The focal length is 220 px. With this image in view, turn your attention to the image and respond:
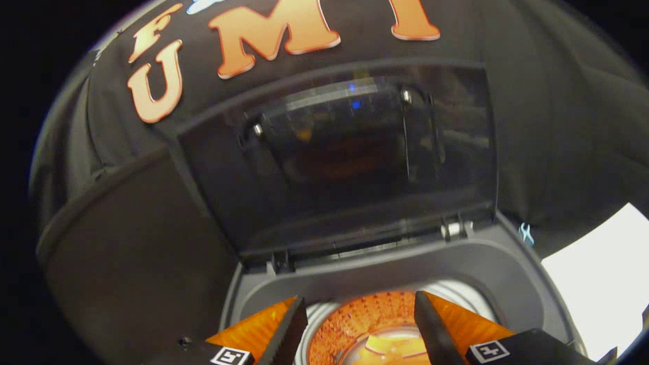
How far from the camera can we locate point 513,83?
20.86 inches

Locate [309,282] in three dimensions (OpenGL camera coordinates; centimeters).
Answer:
(-2.5, -15.7, -28.1)

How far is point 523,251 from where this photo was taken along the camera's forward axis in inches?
7.39

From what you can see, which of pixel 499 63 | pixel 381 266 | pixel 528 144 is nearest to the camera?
pixel 381 266

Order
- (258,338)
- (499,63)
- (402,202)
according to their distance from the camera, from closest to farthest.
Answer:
(258,338)
(402,202)
(499,63)

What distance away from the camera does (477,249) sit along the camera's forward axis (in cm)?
23.6

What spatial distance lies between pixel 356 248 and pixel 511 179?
87.3cm

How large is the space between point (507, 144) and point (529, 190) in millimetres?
331

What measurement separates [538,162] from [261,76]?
116.5 centimetres

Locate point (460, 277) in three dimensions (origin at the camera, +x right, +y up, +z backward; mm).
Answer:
(195, -156, -254)

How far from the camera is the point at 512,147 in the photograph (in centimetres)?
65.2

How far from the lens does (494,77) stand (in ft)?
1.771

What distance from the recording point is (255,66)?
0.561m

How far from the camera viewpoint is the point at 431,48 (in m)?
0.525

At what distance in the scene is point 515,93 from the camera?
1.796ft

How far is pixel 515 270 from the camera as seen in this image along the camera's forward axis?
177 millimetres

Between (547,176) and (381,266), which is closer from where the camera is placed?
(381,266)

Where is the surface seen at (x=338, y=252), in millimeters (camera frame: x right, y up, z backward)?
(17, -111, -300)

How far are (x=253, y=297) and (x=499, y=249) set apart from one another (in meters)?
0.345

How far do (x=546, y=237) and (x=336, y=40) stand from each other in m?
1.394

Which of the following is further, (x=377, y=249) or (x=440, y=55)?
(x=440, y=55)

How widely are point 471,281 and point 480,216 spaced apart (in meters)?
0.114

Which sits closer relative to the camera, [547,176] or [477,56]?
[477,56]
